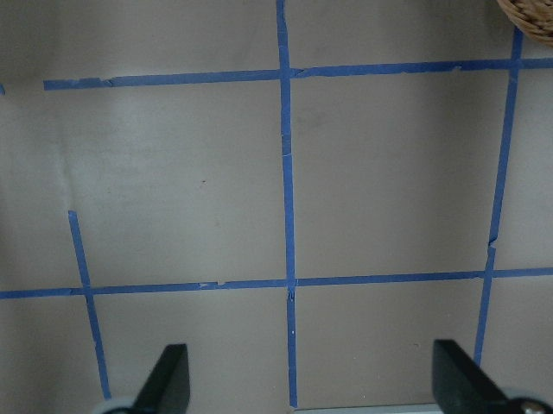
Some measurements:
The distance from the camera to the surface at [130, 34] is 39.7 cm.
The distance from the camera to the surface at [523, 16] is 33.2 cm.
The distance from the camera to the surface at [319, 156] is 43.6 cm.
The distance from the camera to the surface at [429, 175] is 44.3 cm.
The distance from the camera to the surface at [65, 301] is 48.8 cm.
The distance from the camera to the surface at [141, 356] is 51.3 cm.
